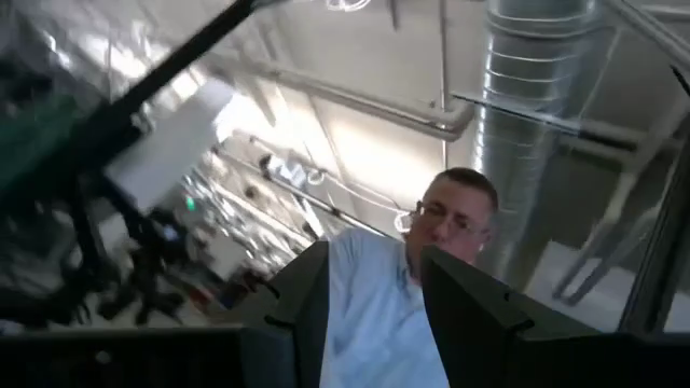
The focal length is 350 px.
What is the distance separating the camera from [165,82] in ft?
2.083

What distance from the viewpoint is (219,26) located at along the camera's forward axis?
698mm

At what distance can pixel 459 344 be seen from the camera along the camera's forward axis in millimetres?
78

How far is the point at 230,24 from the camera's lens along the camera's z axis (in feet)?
2.352

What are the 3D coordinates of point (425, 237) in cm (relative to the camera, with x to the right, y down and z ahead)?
(12.7, 6.4, 57.4)

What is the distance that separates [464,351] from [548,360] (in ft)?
0.092

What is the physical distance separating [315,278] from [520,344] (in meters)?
0.043

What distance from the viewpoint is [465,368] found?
76mm

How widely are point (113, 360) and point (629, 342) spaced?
0.181ft

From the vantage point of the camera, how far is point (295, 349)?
61 mm

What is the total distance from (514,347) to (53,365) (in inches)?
2.48

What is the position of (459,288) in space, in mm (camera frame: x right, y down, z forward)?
(25, 20, 77)

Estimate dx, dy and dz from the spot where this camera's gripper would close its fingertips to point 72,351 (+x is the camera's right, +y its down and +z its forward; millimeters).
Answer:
(-38, -3, -74)

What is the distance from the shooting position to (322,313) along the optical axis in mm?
87

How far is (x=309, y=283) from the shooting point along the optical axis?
76 millimetres

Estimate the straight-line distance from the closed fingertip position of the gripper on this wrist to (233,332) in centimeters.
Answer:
7.7

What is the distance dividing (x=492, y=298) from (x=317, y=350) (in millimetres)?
42

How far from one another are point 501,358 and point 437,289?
2.9cm

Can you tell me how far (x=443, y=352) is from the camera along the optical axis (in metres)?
0.088

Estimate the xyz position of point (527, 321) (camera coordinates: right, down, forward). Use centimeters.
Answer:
(3.2, 2.2, 6.1)
